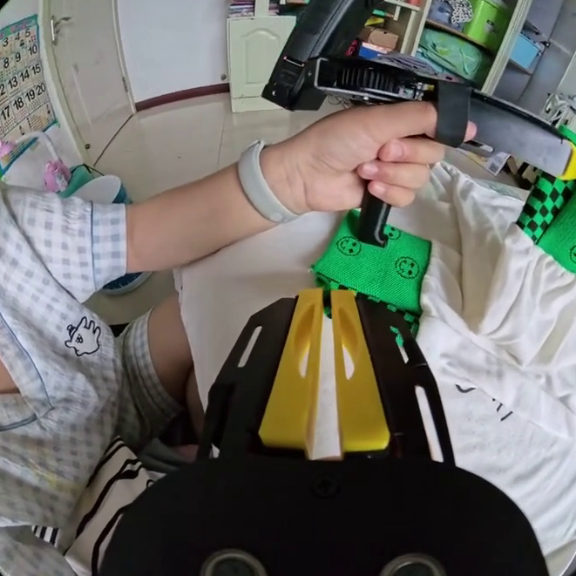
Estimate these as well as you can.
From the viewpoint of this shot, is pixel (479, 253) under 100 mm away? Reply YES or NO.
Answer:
NO
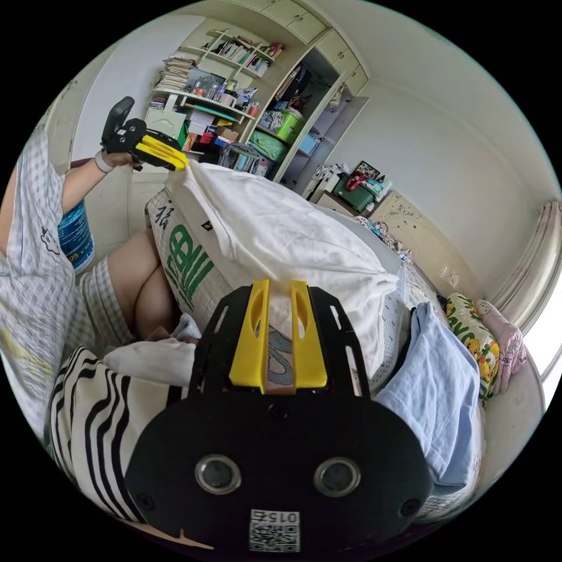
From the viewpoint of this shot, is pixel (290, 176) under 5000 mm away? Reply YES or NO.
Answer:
YES
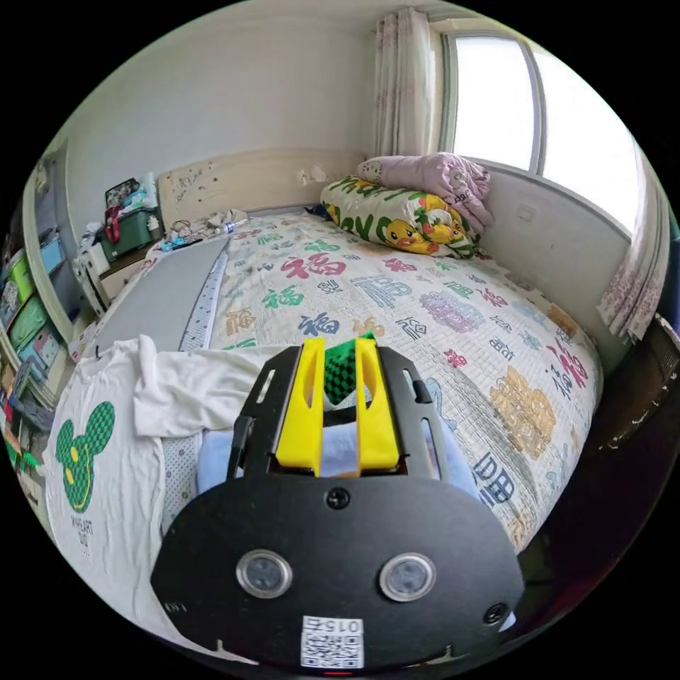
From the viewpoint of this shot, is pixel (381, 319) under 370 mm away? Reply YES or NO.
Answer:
NO
